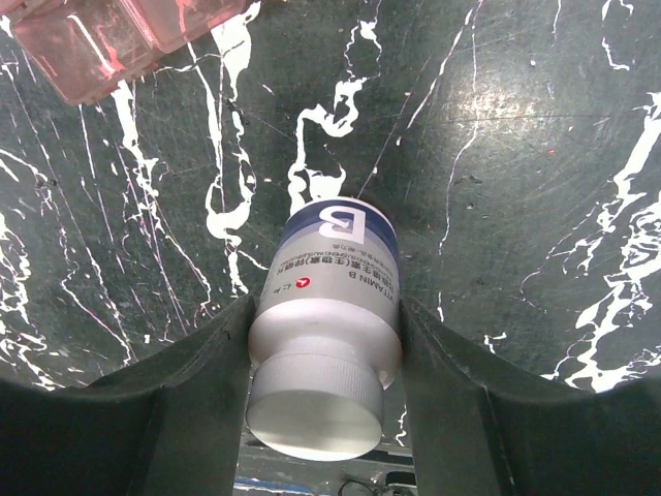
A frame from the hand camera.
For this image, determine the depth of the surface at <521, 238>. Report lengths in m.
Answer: 0.169 m
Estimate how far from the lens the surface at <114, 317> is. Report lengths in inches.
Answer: 9.2 in
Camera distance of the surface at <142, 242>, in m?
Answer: 0.195 m
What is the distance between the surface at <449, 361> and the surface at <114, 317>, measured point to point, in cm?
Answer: 21.3 cm
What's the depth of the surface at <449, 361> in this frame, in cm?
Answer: 8.7 cm
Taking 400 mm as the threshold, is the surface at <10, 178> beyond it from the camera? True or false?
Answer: false
